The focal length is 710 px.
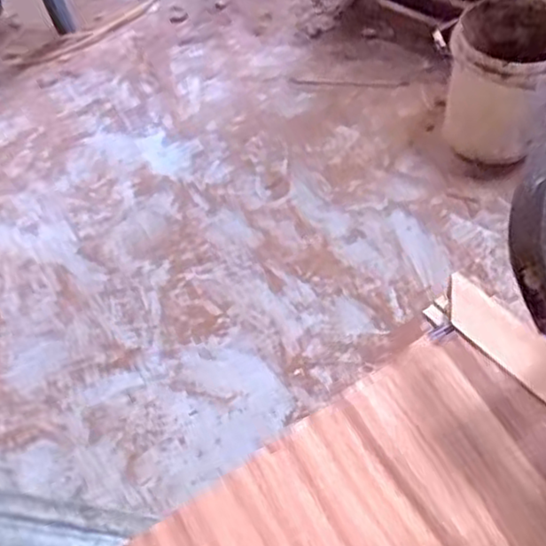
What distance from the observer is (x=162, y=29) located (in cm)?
201.6

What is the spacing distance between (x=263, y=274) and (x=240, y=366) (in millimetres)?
232

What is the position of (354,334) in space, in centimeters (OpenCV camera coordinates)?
(15.5, 12.2, 136.5)

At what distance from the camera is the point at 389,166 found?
167.1cm

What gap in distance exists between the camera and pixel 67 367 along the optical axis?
1.321m

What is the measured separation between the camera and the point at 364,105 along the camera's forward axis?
6.042ft

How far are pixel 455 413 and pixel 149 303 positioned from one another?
1064 millimetres

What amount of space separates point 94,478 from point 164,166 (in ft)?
2.577

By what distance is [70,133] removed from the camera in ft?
5.768

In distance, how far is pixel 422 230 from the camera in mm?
1556

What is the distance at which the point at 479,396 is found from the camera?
0.433m

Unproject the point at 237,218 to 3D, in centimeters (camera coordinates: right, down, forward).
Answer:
(-8.0, -11.3, 159.0)

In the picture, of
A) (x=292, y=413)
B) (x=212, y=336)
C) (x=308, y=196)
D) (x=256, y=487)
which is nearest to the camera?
(x=256, y=487)

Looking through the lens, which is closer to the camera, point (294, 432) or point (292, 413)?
point (294, 432)

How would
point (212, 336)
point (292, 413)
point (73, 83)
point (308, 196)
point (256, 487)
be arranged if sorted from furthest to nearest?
point (73, 83) > point (308, 196) > point (212, 336) > point (292, 413) > point (256, 487)

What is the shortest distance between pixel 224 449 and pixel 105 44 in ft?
4.038

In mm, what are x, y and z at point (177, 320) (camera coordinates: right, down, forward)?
(-188, 97, 1393)

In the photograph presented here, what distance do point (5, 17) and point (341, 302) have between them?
58.32 inches

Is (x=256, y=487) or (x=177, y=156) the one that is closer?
(x=256, y=487)

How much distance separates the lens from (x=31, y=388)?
129.3 cm

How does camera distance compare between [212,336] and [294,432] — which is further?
[212,336]

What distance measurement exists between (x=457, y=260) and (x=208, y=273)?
0.520 metres

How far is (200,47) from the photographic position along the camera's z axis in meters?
1.971
